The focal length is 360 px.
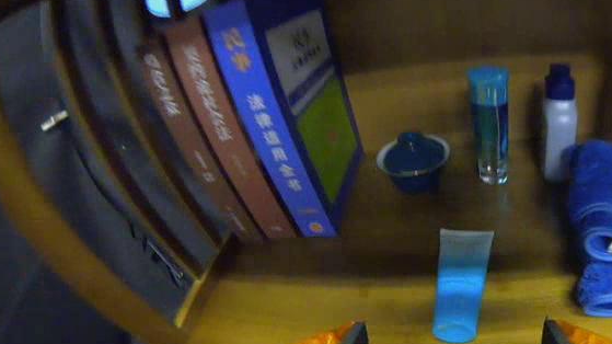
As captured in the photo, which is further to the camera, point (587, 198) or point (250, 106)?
point (250, 106)

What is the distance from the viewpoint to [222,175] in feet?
1.129

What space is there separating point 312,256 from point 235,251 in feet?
0.332

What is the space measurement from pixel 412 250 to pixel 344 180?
13.1cm

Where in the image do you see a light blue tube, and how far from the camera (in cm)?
(461,286), 23.2 cm

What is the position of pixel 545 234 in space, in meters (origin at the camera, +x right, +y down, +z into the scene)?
(0.203, 0.063, 0.253)

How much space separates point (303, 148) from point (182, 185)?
132 millimetres

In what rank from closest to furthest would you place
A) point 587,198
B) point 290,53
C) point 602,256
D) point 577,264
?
point 602,256
point 587,198
point 577,264
point 290,53

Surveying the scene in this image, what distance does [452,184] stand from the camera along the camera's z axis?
1.185 feet

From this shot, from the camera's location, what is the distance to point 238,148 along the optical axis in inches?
12.65

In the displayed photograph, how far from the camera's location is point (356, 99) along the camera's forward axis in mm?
438

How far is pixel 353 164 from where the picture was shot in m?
0.435

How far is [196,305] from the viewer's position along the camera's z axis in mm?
329

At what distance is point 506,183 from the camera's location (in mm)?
329

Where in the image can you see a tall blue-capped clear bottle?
(489, 124)

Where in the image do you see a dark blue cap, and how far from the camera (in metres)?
(561, 83), 0.251 metres

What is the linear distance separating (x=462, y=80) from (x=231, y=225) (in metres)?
0.320

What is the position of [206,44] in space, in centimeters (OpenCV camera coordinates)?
(-8.9, -11.2, 26.3)

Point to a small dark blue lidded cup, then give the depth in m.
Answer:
(413, 161), 0.339 m

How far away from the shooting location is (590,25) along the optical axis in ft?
0.885

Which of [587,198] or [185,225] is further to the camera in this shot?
[185,225]
